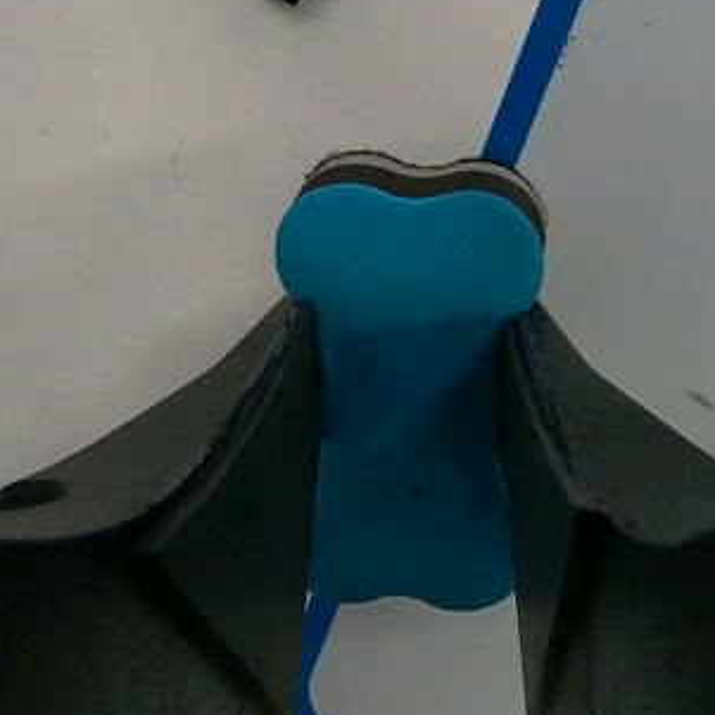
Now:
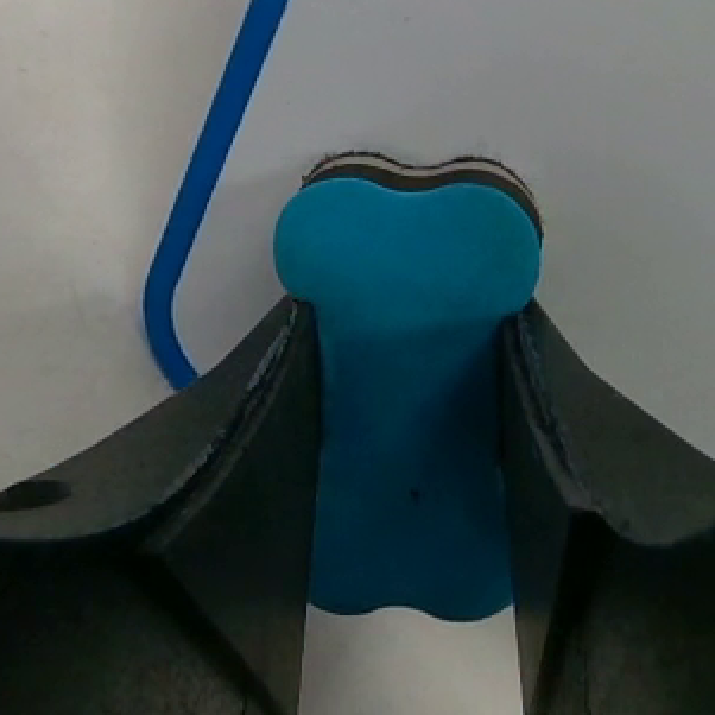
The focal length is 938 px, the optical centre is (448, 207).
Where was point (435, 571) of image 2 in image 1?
on the gripper
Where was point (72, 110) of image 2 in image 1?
hidden
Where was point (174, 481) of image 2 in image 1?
on the gripper
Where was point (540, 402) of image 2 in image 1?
on the gripper
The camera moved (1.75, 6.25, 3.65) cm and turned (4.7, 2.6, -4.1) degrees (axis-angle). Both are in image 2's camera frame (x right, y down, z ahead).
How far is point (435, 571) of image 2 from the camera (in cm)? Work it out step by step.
Same point in image 1: it moves with the camera, so can't triangulate
Depth by eye ~ 3.2 cm
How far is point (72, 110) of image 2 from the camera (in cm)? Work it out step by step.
Same point in image 1: hidden, so can't triangulate
Depth by eye ~ 18.3 cm
